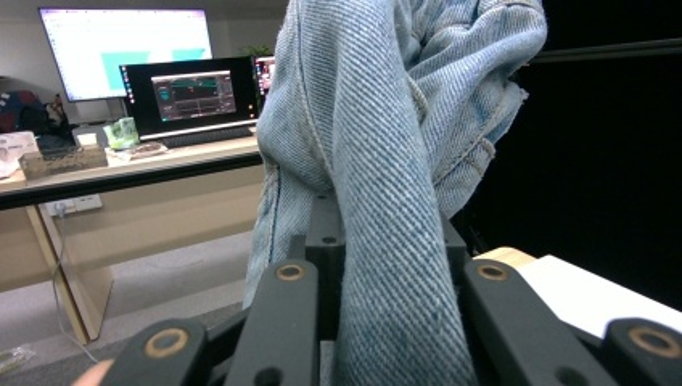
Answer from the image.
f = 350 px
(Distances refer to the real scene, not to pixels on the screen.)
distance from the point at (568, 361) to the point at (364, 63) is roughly 2.7 inches
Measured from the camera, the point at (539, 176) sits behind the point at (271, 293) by 46.9 inches.
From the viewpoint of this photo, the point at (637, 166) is 37.6 inches away.
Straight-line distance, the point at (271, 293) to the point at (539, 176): 55.2 inches.
